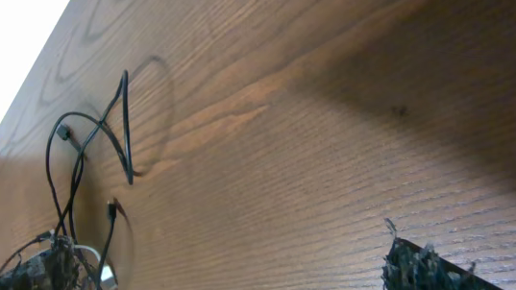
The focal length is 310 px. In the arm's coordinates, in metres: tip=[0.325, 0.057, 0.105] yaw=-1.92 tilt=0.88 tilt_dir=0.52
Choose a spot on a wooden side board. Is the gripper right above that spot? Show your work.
Wooden side board: at (331, 111)
Going straight down, the gripper lands at: (360, 231)
Offset right in the picture ≈ -0.015 m
Offset up in the picture ≈ 0.072 m
Picture right, in the arm's axes = (cos(yaw), sin(yaw)) = (cos(-1.92), sin(-1.92)) = (-0.342, -0.940)
Picture up, in the arm's axes = (-sin(yaw), cos(yaw)) = (0.940, -0.342)
Move = offset right · picture right + offset up · picture up = -0.015 · (-0.342, -0.940) + 0.072 · (0.940, -0.342) = (0.073, -0.011) m
New position = tip + move = (0.325, 0.057) + (0.073, -0.011) = (0.398, 0.046) m
Length of the move = √(0.073² + (-0.011)²) = 0.074 m
Lined up (within 0.02 m)? 0.074 ≥ 0.02, so no
